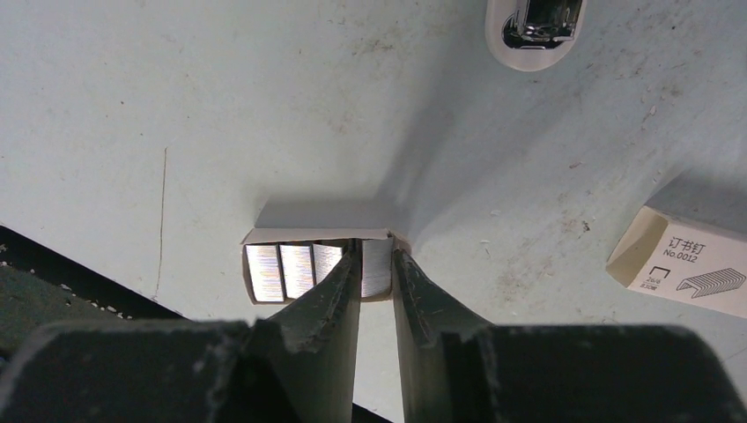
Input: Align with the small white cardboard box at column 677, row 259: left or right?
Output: Right
